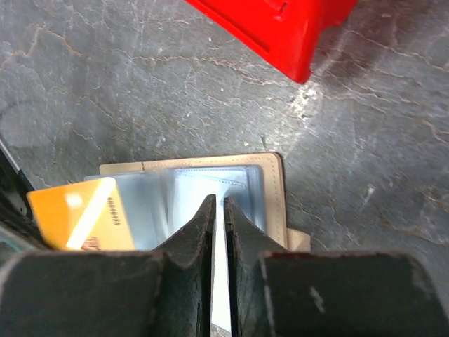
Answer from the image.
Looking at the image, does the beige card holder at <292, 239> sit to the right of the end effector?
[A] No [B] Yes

B

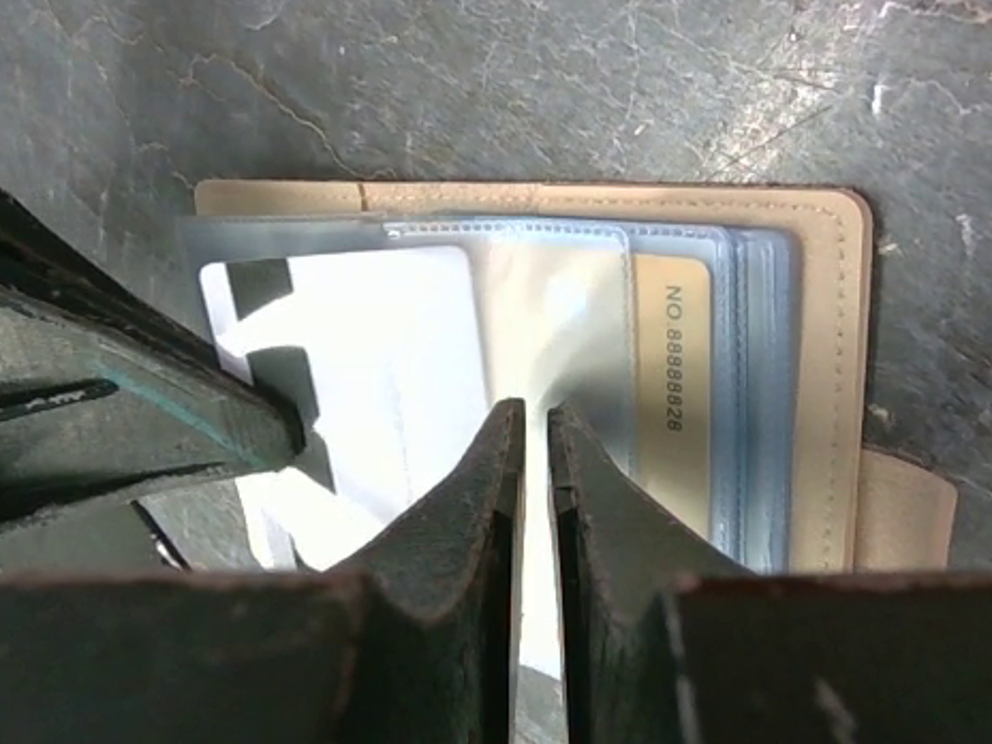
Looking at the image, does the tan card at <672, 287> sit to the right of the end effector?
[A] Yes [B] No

A

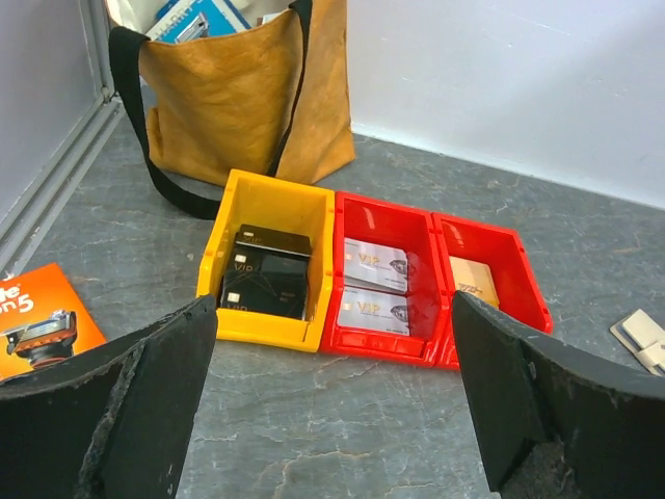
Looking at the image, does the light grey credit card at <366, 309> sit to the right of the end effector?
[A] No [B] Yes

B

